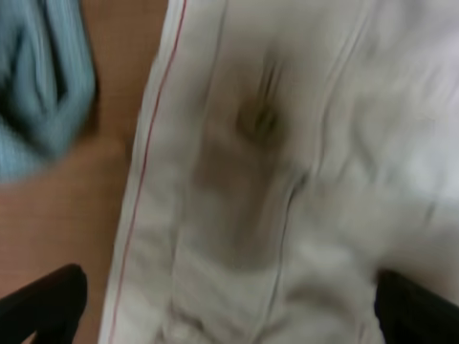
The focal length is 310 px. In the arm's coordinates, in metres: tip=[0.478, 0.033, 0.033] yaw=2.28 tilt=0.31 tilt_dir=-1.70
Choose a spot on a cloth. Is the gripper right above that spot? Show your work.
Cloth: at (10, 73)
Where the gripper would land: (248, 236)
Error right in the picture ≈ -0.079 m
Error up in the picture ≈ 0.063 m
Picture right, in the arm's axes = (cos(yaw), sin(yaw)) = (cos(2.28), sin(2.28)) = (-0.651, 0.759)
Picture up, in the arm's axes = (-sin(yaw), cos(yaw)) = (-0.759, -0.651)
Move = error right · picture right + error up · picture up = -0.079 · (-0.651, 0.759) + 0.063 · (-0.759, -0.651) = (0.004, -0.101) m
Goal = tip + move = (0.478, 0.033) + (0.004, -0.101) = (0.482, -0.068) m
Distance to move = √(0.004² + (-0.101)²) = 0.101 m
Lined up (within 0.02 m)? 0.101 ≥ 0.02, so no
